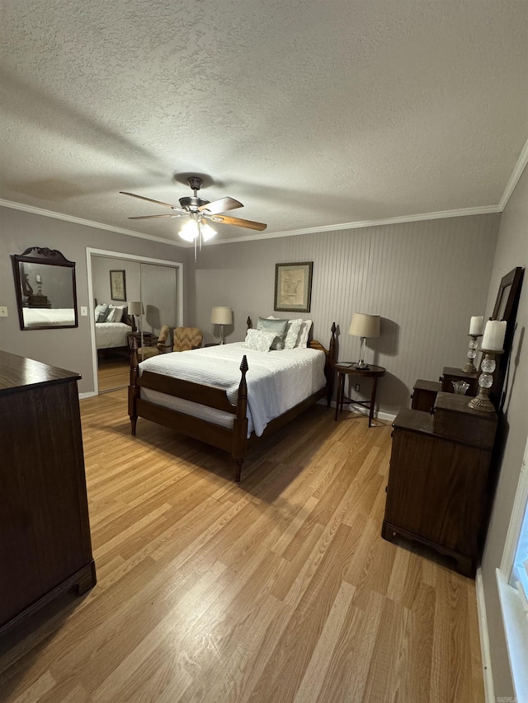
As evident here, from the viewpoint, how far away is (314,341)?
13.0 feet

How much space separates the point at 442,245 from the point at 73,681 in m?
4.11

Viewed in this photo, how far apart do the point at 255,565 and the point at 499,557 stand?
115 cm

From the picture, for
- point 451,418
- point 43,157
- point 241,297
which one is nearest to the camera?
point 451,418

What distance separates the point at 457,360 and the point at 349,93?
279 centimetres

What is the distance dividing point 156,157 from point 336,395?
10.8 ft

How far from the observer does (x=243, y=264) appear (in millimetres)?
4512

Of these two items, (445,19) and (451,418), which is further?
(451,418)

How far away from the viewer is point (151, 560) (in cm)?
156

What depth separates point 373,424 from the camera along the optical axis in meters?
3.43

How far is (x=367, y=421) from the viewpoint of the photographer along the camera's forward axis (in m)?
3.51

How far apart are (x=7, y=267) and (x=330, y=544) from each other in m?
4.20

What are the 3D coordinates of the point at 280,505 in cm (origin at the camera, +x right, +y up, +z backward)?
(12, -111, -203)

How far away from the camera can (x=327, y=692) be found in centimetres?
105

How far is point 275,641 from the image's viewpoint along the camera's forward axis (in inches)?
47.5

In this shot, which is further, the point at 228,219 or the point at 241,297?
the point at 241,297

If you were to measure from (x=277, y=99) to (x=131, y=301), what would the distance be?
535 centimetres

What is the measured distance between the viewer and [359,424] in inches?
134

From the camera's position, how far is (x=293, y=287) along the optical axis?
4.08 meters

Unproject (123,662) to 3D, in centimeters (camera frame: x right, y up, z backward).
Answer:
(-56, -123, -111)

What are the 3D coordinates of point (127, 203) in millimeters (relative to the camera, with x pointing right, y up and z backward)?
(-1501, 1623, -3086)

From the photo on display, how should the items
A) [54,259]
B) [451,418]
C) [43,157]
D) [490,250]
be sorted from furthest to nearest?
[54,259] → [490,250] → [43,157] → [451,418]

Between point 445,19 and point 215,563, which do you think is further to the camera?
point 215,563
